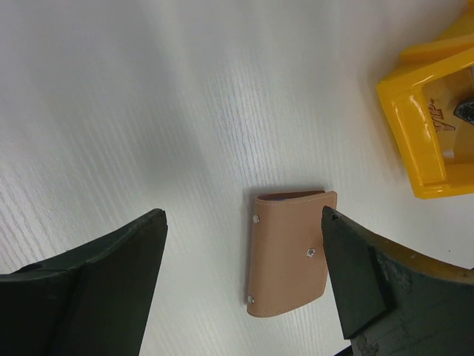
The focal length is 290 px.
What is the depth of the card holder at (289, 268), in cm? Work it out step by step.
Physical span ≈ 10.4 cm
Edges: (288, 310), (295, 192)
Span in pixels = √((295 − 288)² + (310 − 192)²) = 118 px
Distance from the camera = focal length × physical span / span in pixels = 290 × 10.4 / 118 = 25.6 cm
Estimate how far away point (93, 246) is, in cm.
9.4
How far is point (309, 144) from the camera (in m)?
0.240
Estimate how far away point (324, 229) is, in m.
0.143
